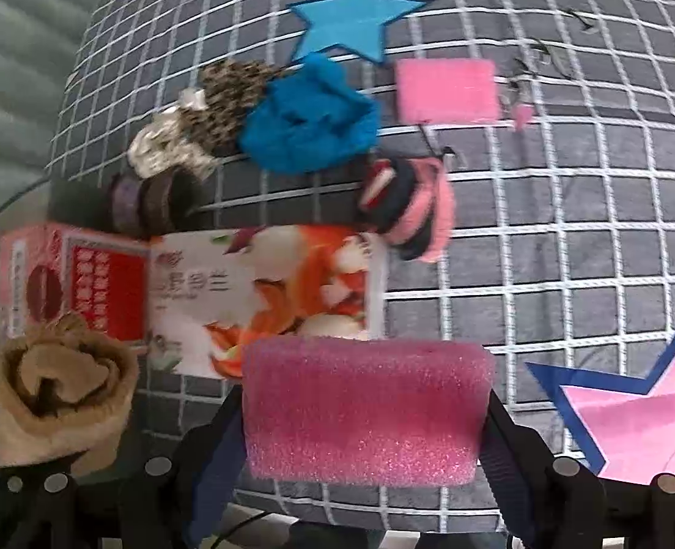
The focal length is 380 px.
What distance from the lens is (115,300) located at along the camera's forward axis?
0.693 feet

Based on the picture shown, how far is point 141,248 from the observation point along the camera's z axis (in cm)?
23.6

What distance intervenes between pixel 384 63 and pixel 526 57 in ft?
0.377

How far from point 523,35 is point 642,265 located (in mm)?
203

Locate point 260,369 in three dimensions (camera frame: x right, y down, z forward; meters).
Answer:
(-0.022, 0.026, 0.101)

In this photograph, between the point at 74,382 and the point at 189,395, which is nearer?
the point at 74,382

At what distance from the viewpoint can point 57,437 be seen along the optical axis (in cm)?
9.2

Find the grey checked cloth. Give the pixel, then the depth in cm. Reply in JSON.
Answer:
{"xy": [572, 212], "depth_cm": 22.1}

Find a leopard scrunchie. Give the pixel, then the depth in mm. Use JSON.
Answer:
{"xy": [230, 104], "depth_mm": 256}

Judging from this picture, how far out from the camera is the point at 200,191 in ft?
0.956

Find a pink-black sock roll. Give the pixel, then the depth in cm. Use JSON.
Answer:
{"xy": [410, 209], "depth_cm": 19.3}

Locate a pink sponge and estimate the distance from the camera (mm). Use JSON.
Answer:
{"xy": [364, 410], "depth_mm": 95}

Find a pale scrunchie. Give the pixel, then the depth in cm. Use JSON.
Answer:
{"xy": [162, 147], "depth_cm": 27.7}

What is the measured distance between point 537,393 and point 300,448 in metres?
0.189

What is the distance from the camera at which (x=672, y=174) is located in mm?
195

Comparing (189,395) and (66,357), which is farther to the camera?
(189,395)

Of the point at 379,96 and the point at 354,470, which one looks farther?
the point at 379,96

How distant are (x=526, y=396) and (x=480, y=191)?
143mm

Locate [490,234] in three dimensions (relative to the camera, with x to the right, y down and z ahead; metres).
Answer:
(0.102, -0.027, 0.238)

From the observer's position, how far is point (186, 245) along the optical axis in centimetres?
22.9

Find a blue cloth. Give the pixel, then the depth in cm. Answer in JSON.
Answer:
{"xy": [309, 123], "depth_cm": 23.5}

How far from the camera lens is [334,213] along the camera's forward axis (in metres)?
0.270

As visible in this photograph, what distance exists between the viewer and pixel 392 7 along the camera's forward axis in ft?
0.888
